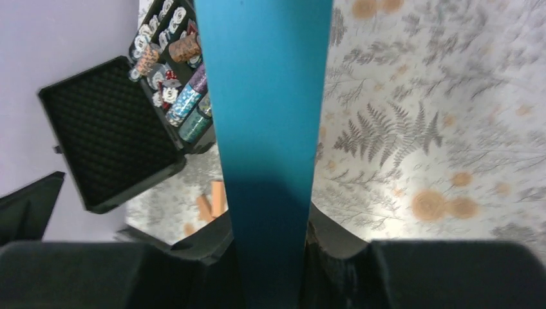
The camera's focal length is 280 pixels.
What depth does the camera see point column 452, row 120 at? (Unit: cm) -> 37.6 cm, roughly.
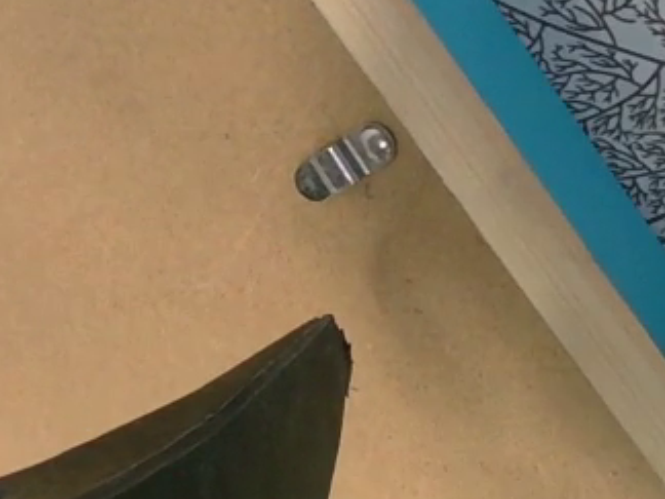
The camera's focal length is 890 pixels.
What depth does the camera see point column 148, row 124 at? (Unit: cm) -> 18.2 cm, roughly.
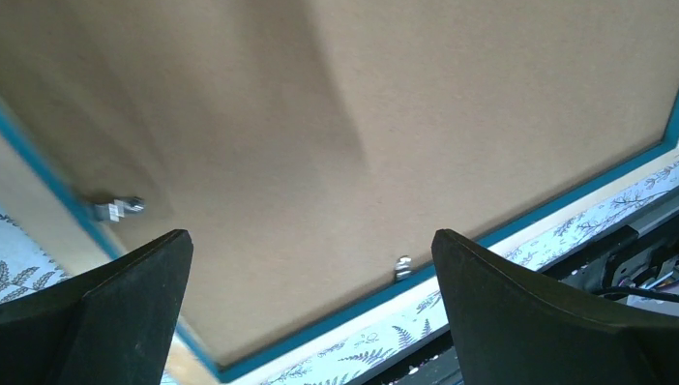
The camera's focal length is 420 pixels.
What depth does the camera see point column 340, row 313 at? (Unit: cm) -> 25.3 cm, roughly.
